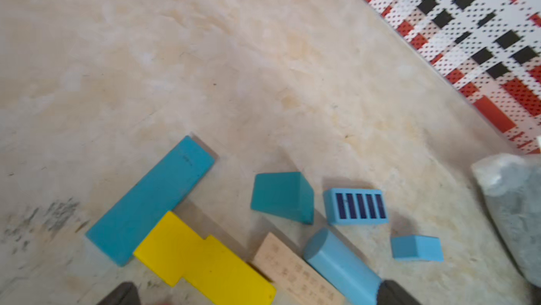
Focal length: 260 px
(1) Would the yellow block at (168,249) have to shift right in the image to move horizontally toward the teal block at (281,192)?
Options: no | yes
Solution: yes
(2) If the aim is to nudge the yellow block at (168,249) so it ends up further from the teal block at (281,192), should the gripper contact the yellow block at (168,249) on its left or right side from the camera's perspective?
Options: right | left
Solution: right
(3) Rejecting the object shown higher in the frame, which of the yellow block at (168,249) or the teal block at (281,192) would be chosen?
Options: the yellow block | the teal block
Solution: the yellow block
